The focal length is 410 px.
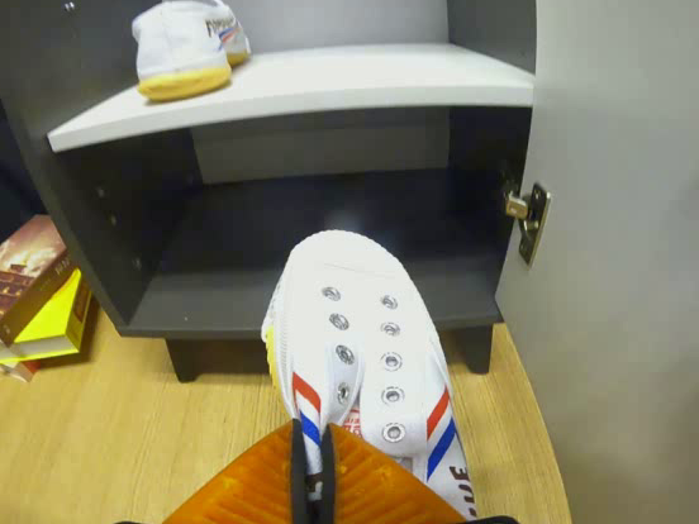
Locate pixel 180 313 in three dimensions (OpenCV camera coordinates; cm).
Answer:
(-14.7, 5.2, 34.0)

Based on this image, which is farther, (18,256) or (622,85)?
(18,256)

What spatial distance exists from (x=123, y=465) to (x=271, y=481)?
1.124 feet

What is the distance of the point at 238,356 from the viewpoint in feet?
1.426

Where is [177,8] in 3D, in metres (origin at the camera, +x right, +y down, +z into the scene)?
(-0.100, -0.177, 0.190)

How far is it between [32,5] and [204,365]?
1.417 feet

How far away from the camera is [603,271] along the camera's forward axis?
18.2cm

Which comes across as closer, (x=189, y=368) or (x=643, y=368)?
(x=643, y=368)

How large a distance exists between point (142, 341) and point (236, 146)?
0.311m

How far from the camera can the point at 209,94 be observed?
0.755 ft

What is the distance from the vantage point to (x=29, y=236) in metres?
0.478

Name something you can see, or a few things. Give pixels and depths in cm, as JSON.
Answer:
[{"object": "white shelf", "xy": [305, 90], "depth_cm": 21.5}, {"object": "wood floor", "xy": [88, 444], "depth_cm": 33.6}, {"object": "shoe cabinet", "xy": [88, 163], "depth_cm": 27.1}]

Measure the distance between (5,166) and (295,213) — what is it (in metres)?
0.669

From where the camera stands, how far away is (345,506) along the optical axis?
0.088 metres

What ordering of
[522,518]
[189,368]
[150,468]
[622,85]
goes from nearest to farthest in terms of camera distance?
1. [622,85]
2. [522,518]
3. [150,468]
4. [189,368]

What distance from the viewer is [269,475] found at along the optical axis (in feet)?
0.337

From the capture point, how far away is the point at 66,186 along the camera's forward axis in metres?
0.246

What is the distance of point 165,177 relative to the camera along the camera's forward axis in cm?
41.4
